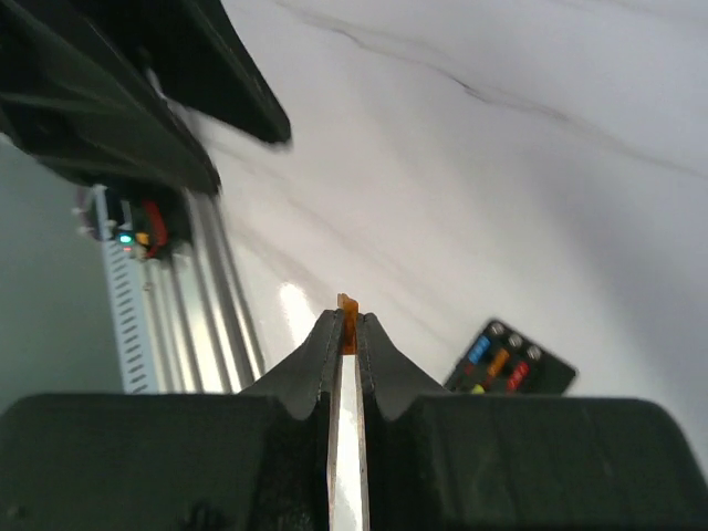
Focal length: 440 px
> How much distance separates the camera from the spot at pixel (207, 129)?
Somewhere near 51.1 cm.
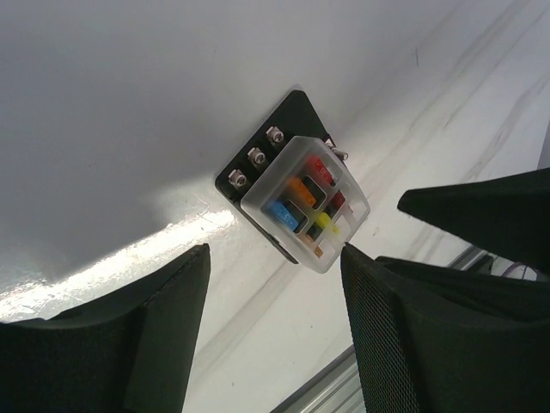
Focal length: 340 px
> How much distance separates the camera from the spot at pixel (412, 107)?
Somewhere near 25.2 cm.
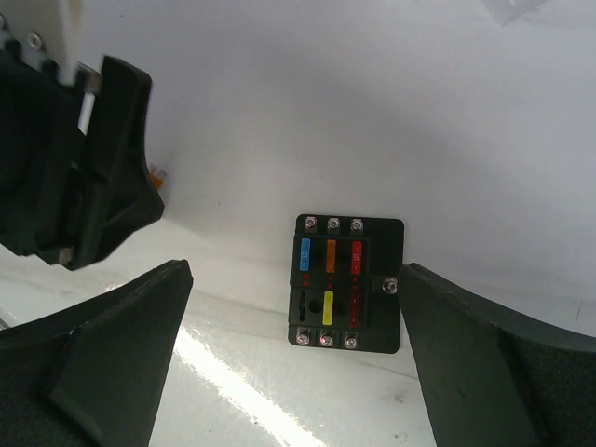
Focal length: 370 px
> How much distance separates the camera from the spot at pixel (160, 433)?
Somewhere near 24.2 cm.
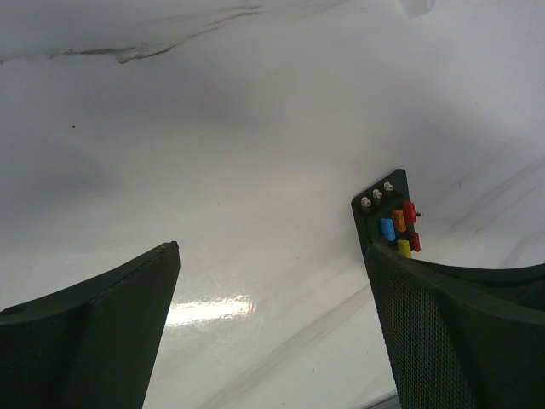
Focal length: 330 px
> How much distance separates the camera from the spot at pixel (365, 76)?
Somewhere near 26.7 cm.
